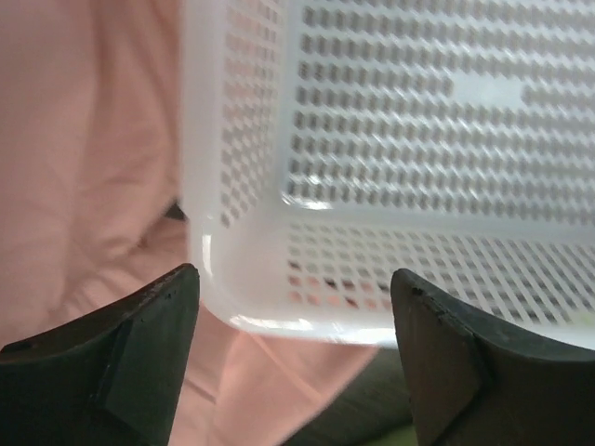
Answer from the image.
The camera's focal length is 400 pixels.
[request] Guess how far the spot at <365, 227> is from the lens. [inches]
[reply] 11.5
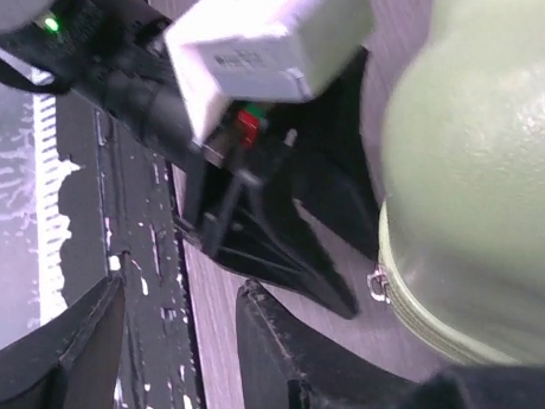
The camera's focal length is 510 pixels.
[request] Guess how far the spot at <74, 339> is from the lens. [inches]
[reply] 3.6
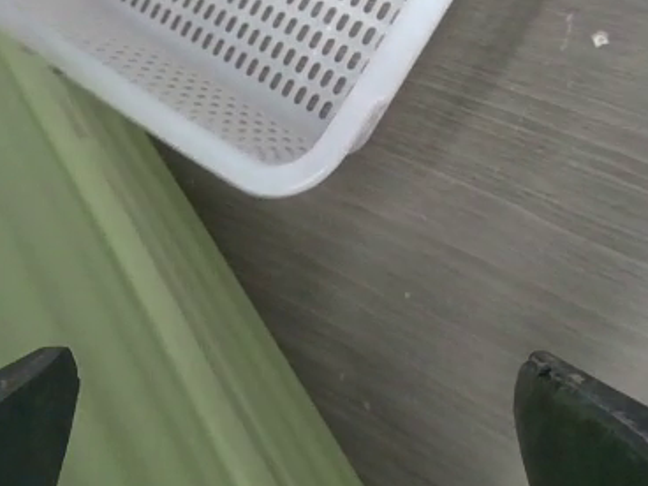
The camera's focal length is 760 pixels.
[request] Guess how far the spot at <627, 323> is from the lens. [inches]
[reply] 14.6
